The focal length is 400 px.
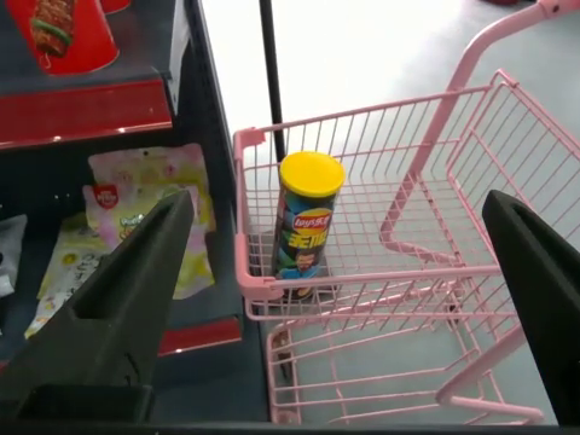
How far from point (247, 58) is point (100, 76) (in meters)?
2.056

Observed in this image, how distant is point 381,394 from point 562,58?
231.3 centimetres

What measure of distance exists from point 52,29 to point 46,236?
589 millimetres

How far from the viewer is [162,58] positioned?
350 millimetres

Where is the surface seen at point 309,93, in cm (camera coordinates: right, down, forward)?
(10.5, -65.0, 208.2)

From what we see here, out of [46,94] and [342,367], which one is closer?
[46,94]

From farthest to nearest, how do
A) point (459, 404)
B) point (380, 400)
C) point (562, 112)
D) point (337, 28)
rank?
point (337, 28), point (562, 112), point (380, 400), point (459, 404)

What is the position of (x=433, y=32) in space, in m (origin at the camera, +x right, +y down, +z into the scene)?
(0.909, -1.177, 2.469)

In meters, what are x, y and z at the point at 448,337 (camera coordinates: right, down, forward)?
(0.455, 0.346, 1.111)

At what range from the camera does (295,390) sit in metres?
0.969

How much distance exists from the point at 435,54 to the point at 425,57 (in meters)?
0.065

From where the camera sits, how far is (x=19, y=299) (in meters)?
0.694

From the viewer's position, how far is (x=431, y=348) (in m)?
1.091

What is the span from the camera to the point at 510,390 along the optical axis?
1023mm

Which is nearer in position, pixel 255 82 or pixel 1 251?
pixel 1 251

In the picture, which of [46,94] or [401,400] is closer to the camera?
[46,94]

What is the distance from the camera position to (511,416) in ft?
2.669

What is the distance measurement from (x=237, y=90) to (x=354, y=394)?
1.603 metres

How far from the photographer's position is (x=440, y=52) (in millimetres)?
2328

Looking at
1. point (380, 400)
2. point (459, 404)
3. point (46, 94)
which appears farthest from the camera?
point (380, 400)

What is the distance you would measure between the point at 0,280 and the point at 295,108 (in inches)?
61.55

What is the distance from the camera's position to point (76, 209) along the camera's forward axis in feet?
2.662

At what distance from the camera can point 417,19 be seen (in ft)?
8.409
